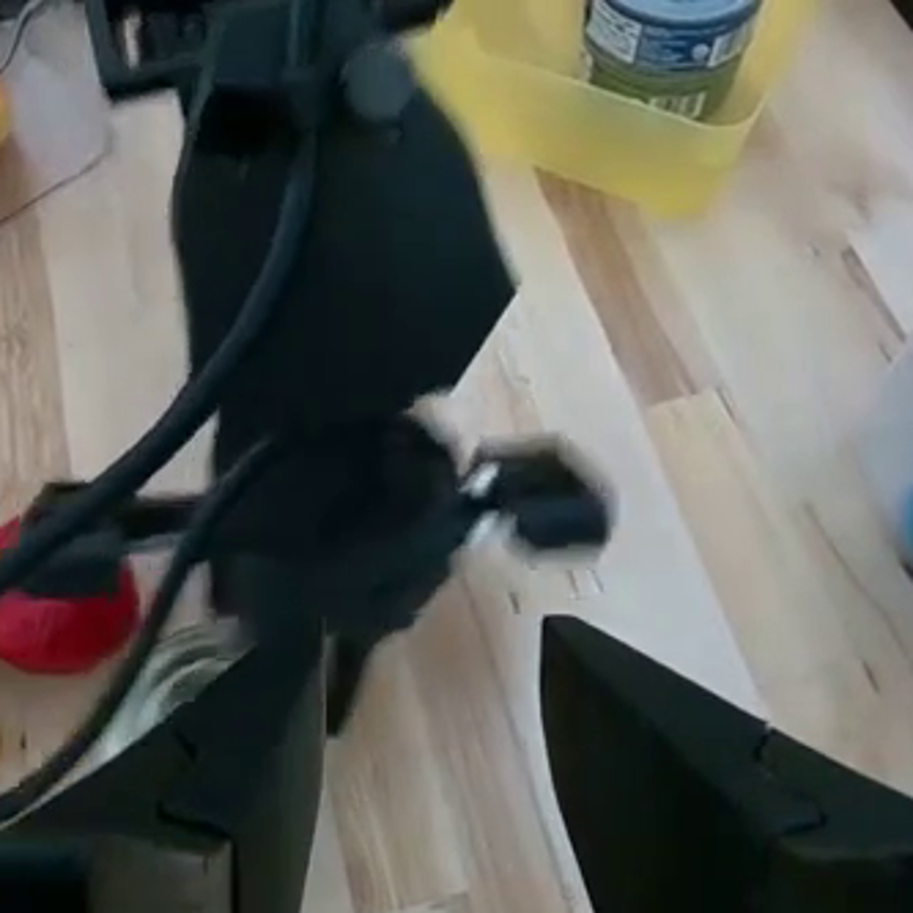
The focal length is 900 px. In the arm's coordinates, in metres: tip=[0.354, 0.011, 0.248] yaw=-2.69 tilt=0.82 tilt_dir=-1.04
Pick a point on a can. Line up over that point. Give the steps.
Can: pixel (667, 45)
Where the gripper would land: (443, 846)
Error right in the image ~ 0.125 m
Error up in the image ~ 0.353 m
Image right, in the arm's axes = (cos(yaw), sin(yaw)) = (cos(-2.69), sin(-2.69)) = (-0.900, -0.436)
Image up, in the arm's axes = (-sin(yaw), cos(yaw)) = (0.436, -0.900)
Move = error right * image right + error up * image up = 0.125 * (-0.900, -0.436) + 0.353 * (0.436, -0.900) = (0.041, -0.372) m
New position = tip + move = (0.354, 0.011) + (0.041, -0.372) = (0.395, -0.361) m
Distance to move = sqrt(0.041**2 + (-0.372)**2) = 0.374 m
Lined up already (within 0.02 m)? 0.374 >= 0.02, so no
